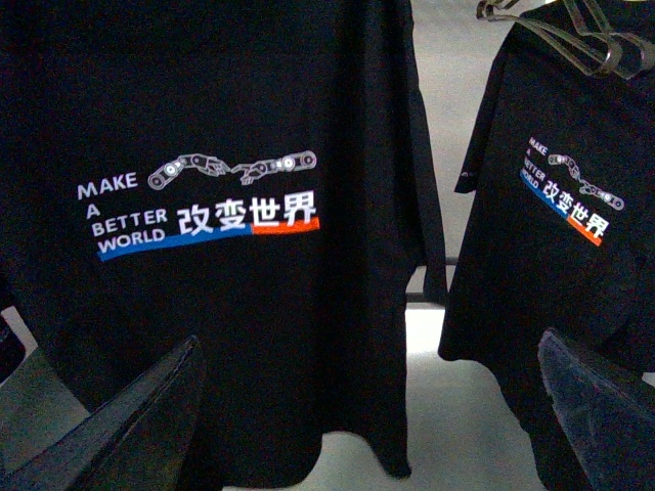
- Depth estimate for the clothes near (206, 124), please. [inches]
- 14.7 inches, roughly.
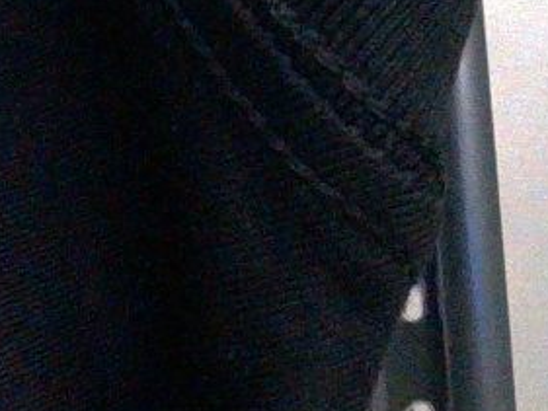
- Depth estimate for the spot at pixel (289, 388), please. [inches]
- 2.8 inches, roughly.
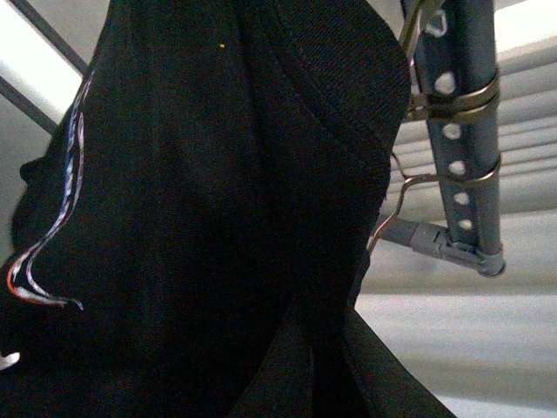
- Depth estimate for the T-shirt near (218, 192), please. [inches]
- 4.3 inches, roughly.
